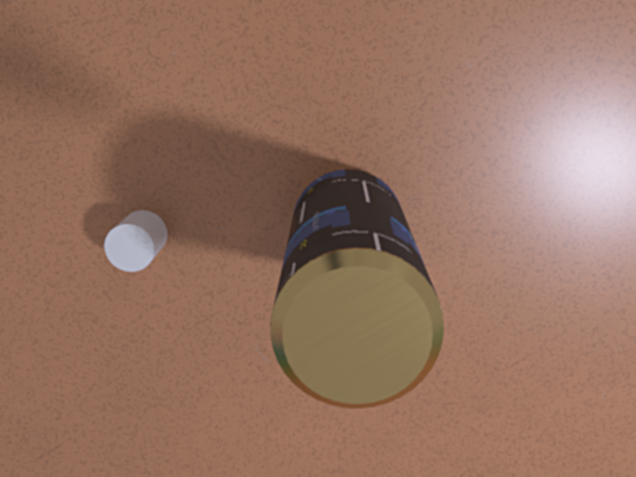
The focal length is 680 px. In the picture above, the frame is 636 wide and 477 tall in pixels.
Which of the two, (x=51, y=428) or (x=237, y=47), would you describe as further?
(x=51, y=428)

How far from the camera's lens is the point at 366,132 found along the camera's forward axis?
320mm

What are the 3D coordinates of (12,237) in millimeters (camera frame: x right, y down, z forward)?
(-150, 0, 338)

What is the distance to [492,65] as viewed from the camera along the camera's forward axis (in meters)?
0.31

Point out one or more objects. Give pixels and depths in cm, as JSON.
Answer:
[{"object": "can", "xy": [354, 296], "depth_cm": 20.0}, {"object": "cap", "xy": [136, 241], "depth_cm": 31.0}]

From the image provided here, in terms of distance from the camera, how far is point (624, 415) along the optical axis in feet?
1.18

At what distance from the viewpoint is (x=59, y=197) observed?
13.05 inches

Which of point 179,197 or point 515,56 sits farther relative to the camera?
point 179,197

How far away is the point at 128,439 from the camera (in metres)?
0.37

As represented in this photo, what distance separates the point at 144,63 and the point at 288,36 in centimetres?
6.7

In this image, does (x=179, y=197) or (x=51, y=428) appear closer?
(x=179, y=197)

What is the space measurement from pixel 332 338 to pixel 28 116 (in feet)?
0.66

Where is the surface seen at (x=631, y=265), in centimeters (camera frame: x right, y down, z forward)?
(15.6, 1.3, 33.5)

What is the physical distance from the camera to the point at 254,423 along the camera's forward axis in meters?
0.36

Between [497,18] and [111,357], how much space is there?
9.90 inches

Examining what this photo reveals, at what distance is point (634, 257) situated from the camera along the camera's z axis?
334mm

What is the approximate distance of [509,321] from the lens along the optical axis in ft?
1.13

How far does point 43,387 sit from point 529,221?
264mm
